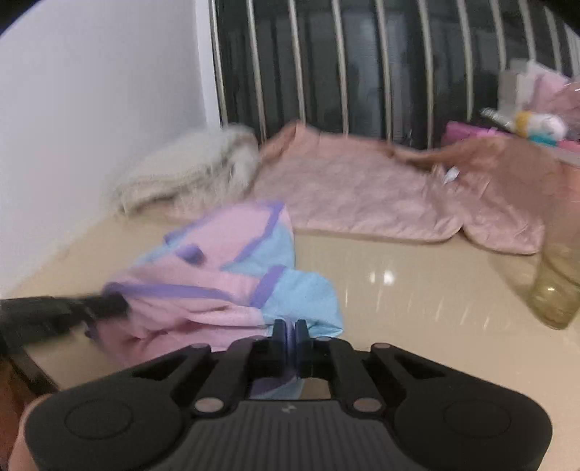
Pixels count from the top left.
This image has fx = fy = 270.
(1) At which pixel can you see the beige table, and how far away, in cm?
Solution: (x=417, y=290), 23.5 centimeters
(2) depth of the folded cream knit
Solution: 47.8 centimeters, roughly.
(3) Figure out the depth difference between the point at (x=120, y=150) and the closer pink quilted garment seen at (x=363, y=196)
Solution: Estimated 11.0 centimeters.
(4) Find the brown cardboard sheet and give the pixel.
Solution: I'd need a view that shows the brown cardboard sheet, and this one doesn't.
